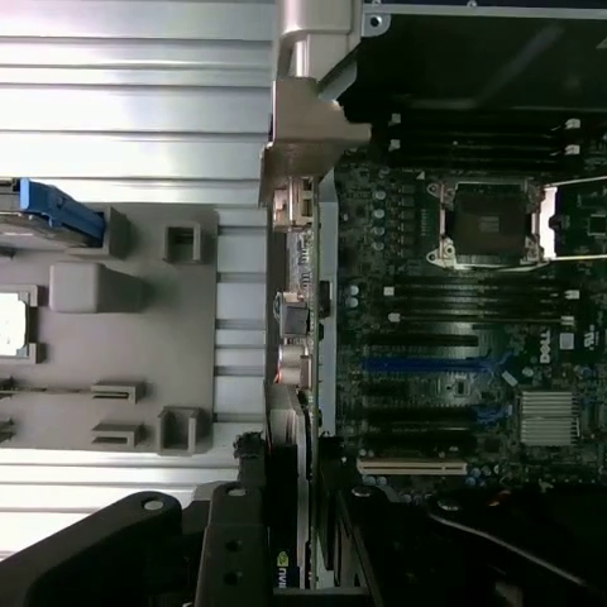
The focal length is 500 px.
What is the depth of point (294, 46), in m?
0.265
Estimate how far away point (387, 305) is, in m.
0.403
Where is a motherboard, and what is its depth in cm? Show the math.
Location: (497, 348)
Opposite edges: (499, 483), (501, 125)
Apparent span = sqrt((501 - 499)**2 + (483 - 125)**2) = 358 px
True span ~ 29.4 cm
Distance from the camera = focal length * true span / apparent span = 500 * 29.4 / 358 = 41.1 cm
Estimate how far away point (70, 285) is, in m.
0.278
